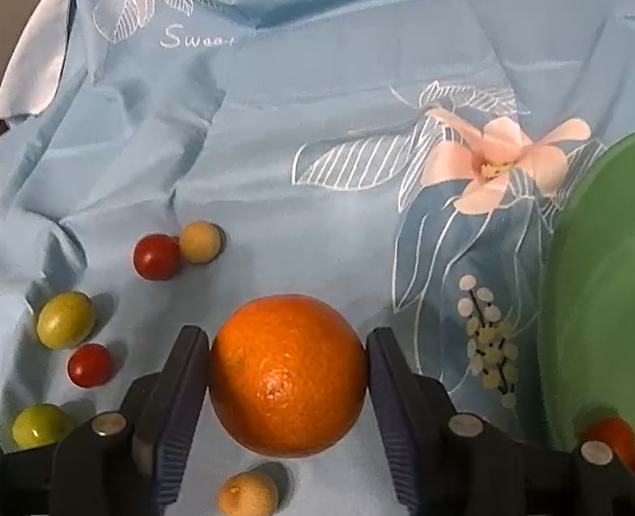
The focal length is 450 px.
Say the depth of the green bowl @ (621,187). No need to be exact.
16 cm
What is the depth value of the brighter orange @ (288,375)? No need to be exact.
10 cm
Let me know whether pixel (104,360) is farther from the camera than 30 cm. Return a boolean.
false
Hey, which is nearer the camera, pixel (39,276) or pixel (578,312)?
pixel (578,312)
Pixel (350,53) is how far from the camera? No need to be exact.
38 cm
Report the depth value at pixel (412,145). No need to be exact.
25 cm
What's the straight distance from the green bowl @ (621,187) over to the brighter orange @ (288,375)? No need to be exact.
16 cm
